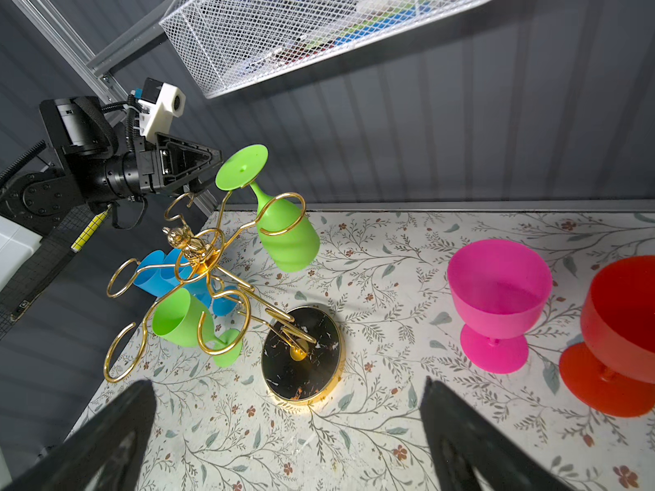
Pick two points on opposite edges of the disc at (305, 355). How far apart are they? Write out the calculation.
True size ≈ 14.9 cm
Edges: (270, 389), (336, 326)
Size in the image = √((336 - 270)² + (389 - 326)²) = 91 px
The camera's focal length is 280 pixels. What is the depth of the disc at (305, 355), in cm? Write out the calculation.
Distance = focal length · true size / size in the image = 280 · 14.9 / 91 = 45.8 cm
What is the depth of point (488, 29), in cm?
33.8
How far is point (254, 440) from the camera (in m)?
0.45
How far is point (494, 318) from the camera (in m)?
0.26
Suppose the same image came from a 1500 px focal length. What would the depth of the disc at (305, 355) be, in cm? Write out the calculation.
Distance = focal length · true size / size in the image = 1500 · 14.9 / 91 = 245.6 cm
